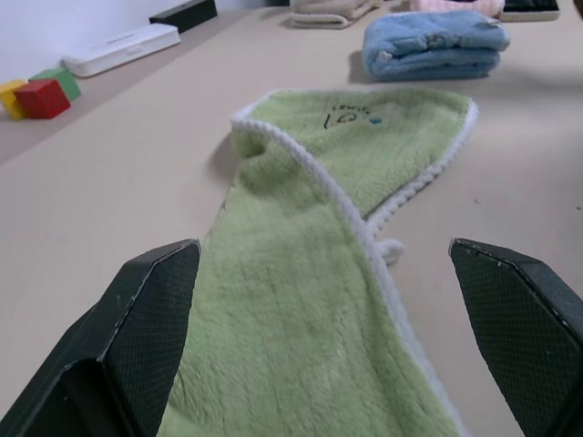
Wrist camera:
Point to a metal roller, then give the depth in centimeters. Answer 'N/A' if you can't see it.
N/A

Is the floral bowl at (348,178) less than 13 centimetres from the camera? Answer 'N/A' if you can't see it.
N/A

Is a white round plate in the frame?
No.

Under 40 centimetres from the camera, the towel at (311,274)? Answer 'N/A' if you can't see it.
Yes.

